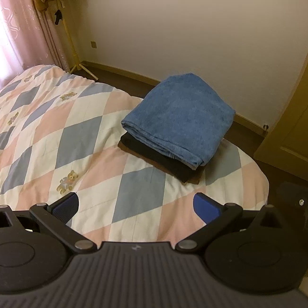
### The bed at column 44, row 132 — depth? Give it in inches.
Its depth is about 20.5 inches.

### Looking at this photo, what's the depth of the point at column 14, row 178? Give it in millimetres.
About 472 millimetres from the camera.

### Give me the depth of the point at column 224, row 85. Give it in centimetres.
The depth is 124.8 centimetres.

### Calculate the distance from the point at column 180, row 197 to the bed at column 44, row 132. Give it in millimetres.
approx 481 millimetres

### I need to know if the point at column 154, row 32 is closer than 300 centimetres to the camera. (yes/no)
yes

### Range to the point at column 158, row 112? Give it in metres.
It's roughly 0.451 metres from the lens.

